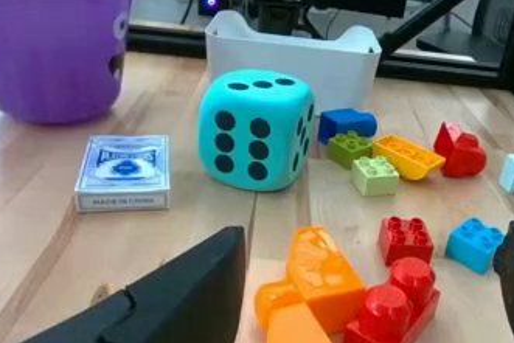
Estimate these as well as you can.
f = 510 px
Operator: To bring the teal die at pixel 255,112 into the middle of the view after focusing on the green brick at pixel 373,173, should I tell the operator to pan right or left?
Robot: Left.
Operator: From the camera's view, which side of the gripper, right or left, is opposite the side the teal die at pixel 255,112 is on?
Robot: Right.
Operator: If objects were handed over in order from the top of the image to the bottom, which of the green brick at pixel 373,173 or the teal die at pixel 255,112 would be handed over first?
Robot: The teal die.
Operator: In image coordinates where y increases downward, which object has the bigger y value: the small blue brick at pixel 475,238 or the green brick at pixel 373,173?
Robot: The small blue brick.
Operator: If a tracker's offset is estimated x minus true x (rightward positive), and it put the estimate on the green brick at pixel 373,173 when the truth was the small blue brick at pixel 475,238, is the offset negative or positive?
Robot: Negative.
